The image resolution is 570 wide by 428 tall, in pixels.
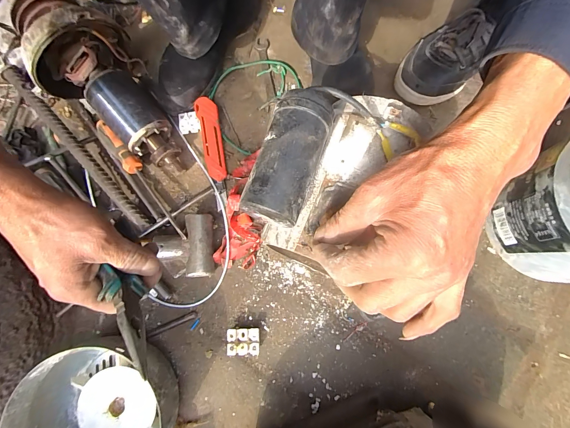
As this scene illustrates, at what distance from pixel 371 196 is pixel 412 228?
3.5 centimetres

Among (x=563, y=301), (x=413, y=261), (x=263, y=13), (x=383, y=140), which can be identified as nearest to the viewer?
(x=413, y=261)

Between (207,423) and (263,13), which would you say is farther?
(263,13)

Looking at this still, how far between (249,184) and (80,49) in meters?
0.38

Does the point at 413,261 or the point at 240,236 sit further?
the point at 240,236

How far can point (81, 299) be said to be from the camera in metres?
0.23

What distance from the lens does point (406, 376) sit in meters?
0.40

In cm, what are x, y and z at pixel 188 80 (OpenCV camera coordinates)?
(-15.8, -21.8, 47.0)

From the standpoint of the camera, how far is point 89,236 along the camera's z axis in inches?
8.74

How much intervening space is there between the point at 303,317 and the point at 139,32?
1.924ft

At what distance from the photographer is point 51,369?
36.4 cm

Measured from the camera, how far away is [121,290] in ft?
0.81

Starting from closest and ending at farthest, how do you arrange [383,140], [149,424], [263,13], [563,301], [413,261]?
1. [413,261]
2. [383,140]
3. [149,424]
4. [563,301]
5. [263,13]

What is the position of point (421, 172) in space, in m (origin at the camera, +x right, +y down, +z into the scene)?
(0.081, -0.025, 0.173)

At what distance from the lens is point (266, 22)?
1.745 ft

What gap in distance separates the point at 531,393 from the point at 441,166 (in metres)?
0.43

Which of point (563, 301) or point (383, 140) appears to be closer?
point (383, 140)

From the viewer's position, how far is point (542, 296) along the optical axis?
1.365 feet

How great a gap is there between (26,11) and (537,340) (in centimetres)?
84.1

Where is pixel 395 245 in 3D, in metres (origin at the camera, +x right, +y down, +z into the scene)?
(0.063, 0.018, 0.165)

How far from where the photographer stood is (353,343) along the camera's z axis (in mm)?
407

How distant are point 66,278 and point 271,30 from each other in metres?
0.52

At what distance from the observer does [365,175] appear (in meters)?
0.28
